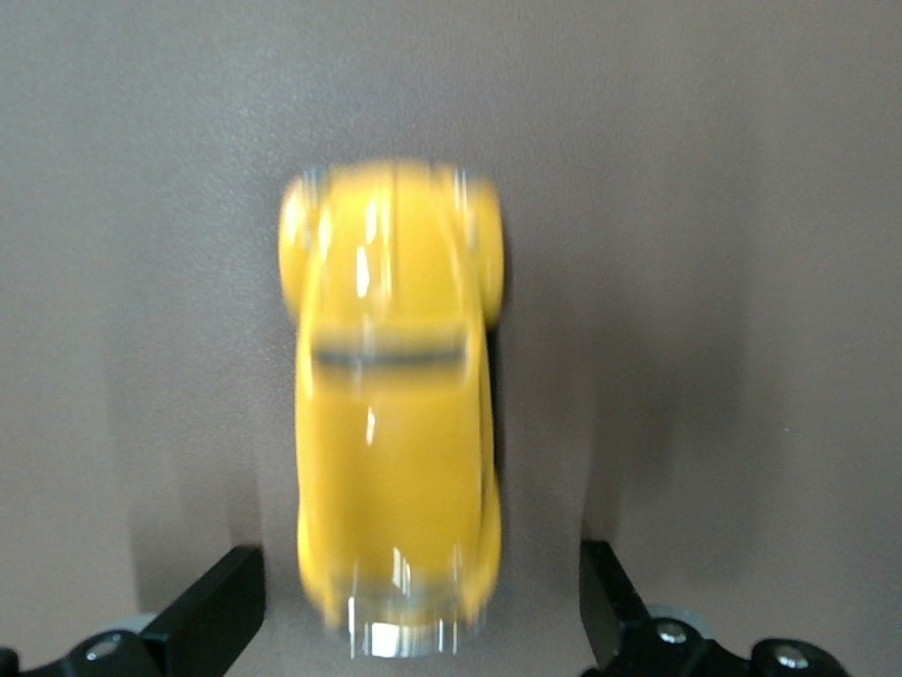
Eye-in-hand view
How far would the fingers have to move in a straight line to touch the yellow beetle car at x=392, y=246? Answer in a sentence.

I estimate 9.9 centimeters.

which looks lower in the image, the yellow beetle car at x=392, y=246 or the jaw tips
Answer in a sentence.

The jaw tips are lower in the image.

